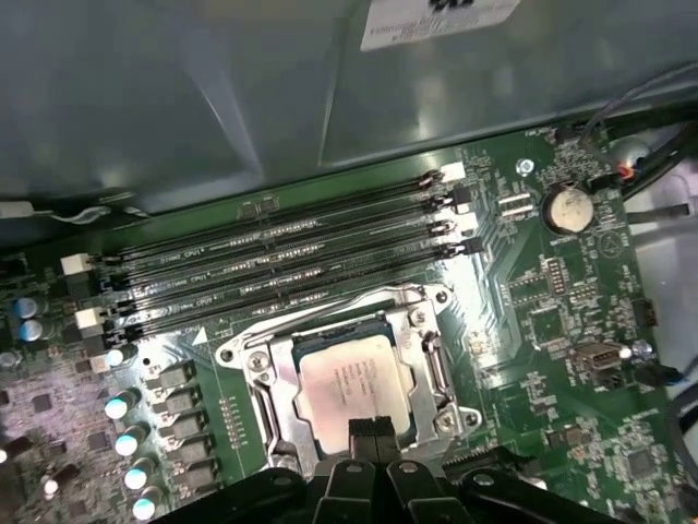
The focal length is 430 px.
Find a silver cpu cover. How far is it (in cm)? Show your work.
Pixel: (388, 373)
Endpoints: (256, 410), (445, 363)
Span in the image = sqrt((445 - 256)^2 + (410 - 363)^2) = 195 px
Real span ≈ 8.1 cm
Depth = focal length * real span / span in the image = 430 * 8.1 / 195 = 17.9 cm
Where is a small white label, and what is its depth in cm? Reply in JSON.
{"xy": [396, 22], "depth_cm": 7.6}
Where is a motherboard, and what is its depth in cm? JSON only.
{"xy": [449, 292], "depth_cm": 18.9}
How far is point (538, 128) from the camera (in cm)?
19.4
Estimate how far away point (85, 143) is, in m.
0.101
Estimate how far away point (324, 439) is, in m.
0.177
